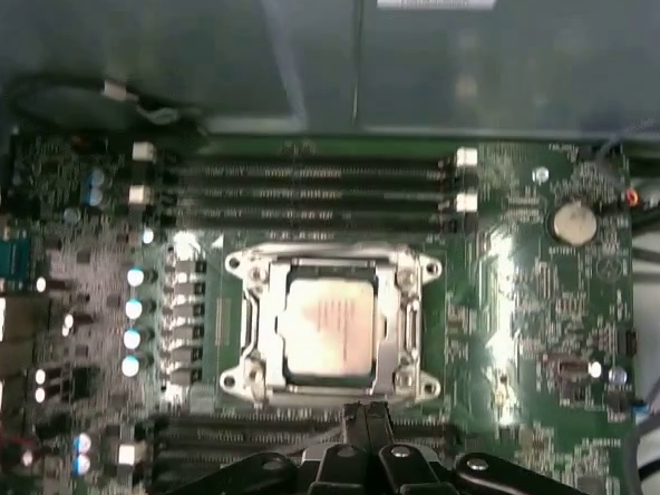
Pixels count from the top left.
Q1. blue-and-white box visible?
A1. no

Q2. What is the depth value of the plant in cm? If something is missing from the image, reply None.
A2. None

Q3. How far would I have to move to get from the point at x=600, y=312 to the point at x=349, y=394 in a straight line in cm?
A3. 12.5

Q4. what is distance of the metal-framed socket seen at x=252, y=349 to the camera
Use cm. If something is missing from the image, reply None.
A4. 20.5

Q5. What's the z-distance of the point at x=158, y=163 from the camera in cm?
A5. 20.8

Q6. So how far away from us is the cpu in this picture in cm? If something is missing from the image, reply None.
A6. 20.1

